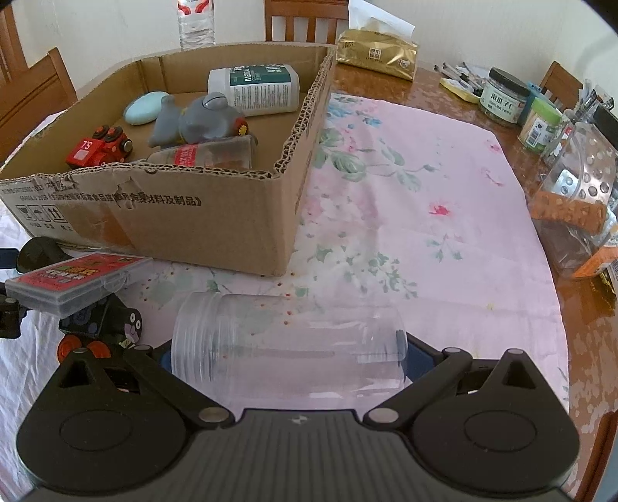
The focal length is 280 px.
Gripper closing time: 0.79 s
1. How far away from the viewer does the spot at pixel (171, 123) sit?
17.5 cm
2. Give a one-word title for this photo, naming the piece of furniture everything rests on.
Table
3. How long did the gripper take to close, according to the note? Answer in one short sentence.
The gripper took 0.79 s to close.
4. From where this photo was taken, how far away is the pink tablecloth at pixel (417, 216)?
20.1 cm
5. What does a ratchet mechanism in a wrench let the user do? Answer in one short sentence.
It lets the user keep turning a fastener in one direction without lifting the wrench off to reposition it.
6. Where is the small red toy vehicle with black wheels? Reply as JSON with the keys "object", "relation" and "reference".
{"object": "red toy vehicle", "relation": "in", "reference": "cardboard box"}
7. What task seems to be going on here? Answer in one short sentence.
A gripper seems to be handling a clear plastic container near a box of assorted items.
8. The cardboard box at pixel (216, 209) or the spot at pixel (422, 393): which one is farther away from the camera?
The cardboard box at pixel (216, 209)
